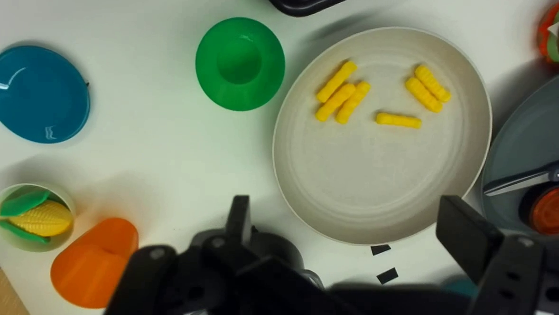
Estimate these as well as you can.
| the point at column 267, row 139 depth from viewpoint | 15.9 inches |
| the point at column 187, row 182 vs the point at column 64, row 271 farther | The point at column 187, row 182 |
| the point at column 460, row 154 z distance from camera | 16.8 inches |
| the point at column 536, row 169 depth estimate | 17.9 inches |
